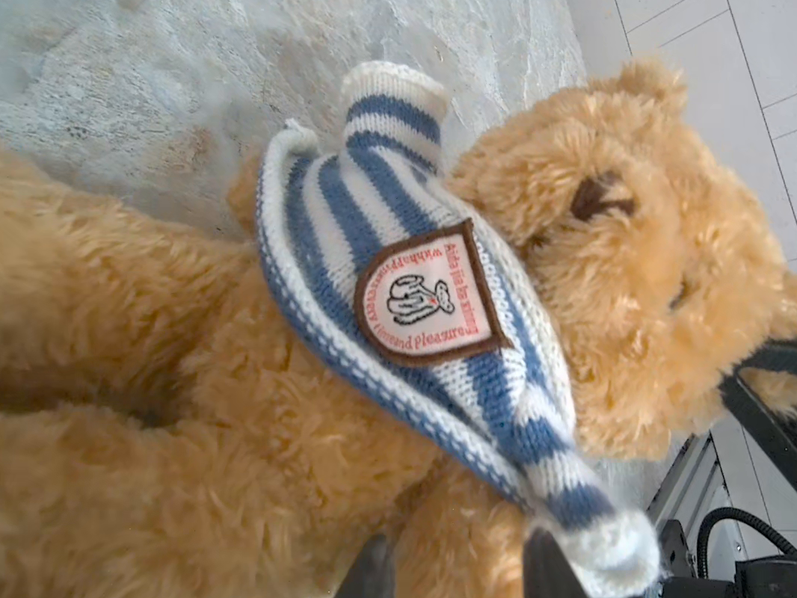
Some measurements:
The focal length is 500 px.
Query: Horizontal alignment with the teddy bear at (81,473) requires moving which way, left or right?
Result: From what I can see, left.
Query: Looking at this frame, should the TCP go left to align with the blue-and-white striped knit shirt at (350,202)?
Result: yes
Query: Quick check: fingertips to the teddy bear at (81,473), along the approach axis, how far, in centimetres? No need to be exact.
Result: 2 cm or so.
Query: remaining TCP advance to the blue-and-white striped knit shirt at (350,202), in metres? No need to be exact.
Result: Approx. 0.07 m.
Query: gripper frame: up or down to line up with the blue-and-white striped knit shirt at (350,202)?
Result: It's up.
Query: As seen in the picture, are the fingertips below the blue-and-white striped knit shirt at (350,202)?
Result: Yes.
